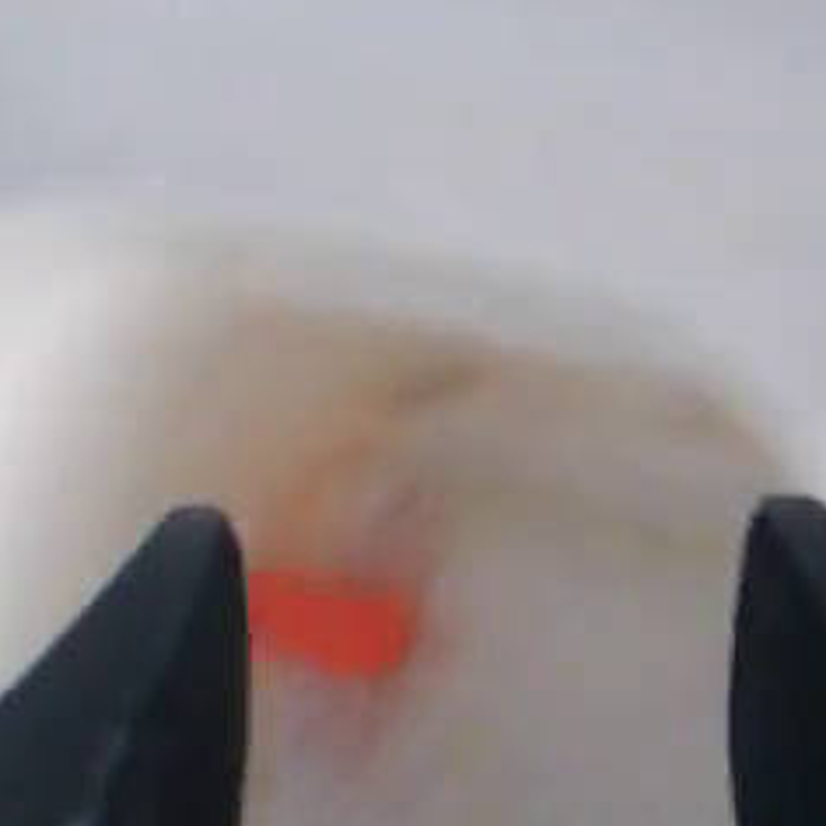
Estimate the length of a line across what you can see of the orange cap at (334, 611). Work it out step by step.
Real size ≈ 2.1 cm
Edges: (334, 572), (334, 677)
Apparent size = 677 - 572 = 105 px
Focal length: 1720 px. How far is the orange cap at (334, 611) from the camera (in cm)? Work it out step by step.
Depth = focal length × real size / apparent size = 1720 × 2.1 / 105 = 34.4 cm
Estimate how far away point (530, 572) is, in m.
0.352
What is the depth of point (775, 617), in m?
0.107
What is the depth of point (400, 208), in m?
0.392
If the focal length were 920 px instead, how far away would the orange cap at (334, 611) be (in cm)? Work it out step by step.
Depth = focal length × real size / apparent size = 920 × 2.1 / 105 = 18.4 cm
